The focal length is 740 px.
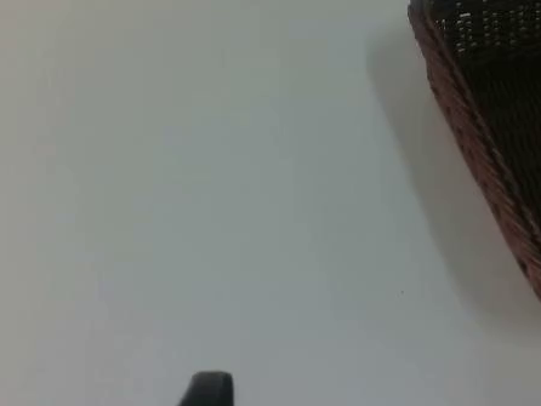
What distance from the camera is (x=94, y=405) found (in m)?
0.42

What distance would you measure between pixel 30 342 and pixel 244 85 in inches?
10.61

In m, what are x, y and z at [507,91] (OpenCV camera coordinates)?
(0.182, -0.086, 0.582)

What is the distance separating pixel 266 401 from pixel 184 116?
0.25 metres

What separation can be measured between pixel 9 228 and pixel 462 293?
1.002 ft

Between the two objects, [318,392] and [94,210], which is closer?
[318,392]

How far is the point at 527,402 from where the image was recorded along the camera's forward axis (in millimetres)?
424

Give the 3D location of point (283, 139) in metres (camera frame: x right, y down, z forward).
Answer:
(0.010, -0.048, 0.564)

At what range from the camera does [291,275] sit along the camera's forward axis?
0.48m

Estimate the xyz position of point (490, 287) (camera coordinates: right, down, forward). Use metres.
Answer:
(0.139, 0.054, 0.476)

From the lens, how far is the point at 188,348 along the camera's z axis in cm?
44.7

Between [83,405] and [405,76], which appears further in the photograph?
[405,76]

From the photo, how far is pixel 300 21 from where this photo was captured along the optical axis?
2.172 ft

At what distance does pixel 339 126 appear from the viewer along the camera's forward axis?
0.57 m

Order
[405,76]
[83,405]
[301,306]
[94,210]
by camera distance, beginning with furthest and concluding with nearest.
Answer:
[405,76] → [94,210] → [301,306] → [83,405]

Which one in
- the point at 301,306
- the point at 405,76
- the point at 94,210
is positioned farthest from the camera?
the point at 405,76

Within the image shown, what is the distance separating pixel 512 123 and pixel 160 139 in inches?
10.35

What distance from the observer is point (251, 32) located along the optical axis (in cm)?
65.3

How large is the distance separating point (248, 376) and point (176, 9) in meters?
0.37

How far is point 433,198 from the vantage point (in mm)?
525

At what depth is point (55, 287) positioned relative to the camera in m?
0.48

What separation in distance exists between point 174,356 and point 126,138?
19.4cm

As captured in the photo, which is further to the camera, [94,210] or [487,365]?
[94,210]
